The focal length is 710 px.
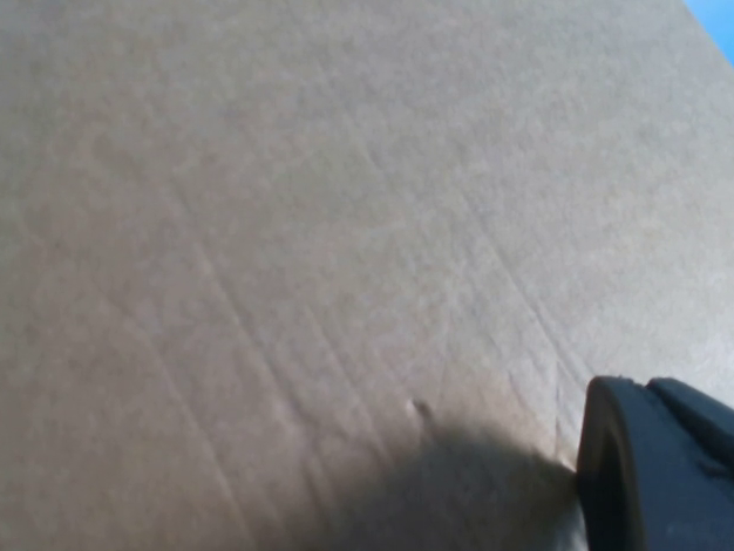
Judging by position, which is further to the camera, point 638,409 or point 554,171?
point 554,171

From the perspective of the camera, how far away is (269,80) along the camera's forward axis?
0.446 feet

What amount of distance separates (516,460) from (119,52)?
0.097 m

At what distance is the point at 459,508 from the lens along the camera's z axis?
11.3cm

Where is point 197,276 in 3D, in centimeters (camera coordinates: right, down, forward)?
(-2.7, 0.0, 11.2)

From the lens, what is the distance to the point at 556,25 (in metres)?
0.187

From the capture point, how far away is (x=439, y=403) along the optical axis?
0.392ft

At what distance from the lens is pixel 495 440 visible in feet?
0.396

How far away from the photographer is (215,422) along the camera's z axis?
10.4 centimetres

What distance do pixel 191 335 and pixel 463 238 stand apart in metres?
0.057

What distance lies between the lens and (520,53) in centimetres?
17.4

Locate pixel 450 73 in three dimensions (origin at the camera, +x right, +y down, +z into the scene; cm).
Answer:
(1.9, -4.5, 16.0)

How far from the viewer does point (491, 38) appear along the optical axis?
0.172 metres

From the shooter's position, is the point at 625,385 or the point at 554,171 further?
the point at 554,171

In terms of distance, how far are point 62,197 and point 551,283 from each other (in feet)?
0.295

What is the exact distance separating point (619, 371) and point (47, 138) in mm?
109

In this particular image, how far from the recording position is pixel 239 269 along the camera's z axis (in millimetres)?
116

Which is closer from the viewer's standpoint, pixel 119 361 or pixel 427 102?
pixel 119 361

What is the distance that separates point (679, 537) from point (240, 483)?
0.057 m

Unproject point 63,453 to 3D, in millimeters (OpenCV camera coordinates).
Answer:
(-40, 23, 94)

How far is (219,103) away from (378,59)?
4.0 centimetres
